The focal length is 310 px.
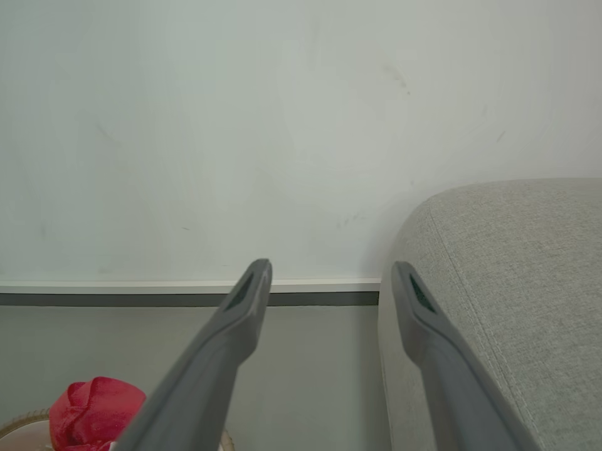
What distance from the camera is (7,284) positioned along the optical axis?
2.243ft

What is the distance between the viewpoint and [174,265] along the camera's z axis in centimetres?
63.0

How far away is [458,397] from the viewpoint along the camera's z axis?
0.056 meters

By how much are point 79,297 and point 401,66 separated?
774mm

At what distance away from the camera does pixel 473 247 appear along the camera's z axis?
24.7 centimetres

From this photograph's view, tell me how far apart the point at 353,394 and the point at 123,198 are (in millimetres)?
512

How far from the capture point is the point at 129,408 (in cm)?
33.6

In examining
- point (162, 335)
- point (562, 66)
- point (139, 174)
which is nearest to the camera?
point (562, 66)

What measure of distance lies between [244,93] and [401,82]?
0.214 meters

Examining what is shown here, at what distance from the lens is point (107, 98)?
467mm

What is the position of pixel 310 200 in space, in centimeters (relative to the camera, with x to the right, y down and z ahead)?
(1.5, -4.2, 52.4)

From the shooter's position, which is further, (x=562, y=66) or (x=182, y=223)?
(x=182, y=223)

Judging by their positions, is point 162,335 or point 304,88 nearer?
point 304,88

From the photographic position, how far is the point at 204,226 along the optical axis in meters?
0.573

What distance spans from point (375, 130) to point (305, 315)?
0.389 meters

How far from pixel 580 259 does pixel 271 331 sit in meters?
0.523

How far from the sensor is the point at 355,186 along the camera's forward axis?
19.77 inches

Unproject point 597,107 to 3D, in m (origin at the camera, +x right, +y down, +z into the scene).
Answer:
(0.424, -0.173, 0.392)

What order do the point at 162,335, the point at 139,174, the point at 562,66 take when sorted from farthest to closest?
the point at 162,335 → the point at 139,174 → the point at 562,66

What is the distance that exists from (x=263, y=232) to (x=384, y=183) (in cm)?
23.2

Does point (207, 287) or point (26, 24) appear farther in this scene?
point (207, 287)

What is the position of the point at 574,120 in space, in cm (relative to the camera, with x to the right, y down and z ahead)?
(39.9, -15.7, 40.7)

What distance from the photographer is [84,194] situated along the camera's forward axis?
1.830ft
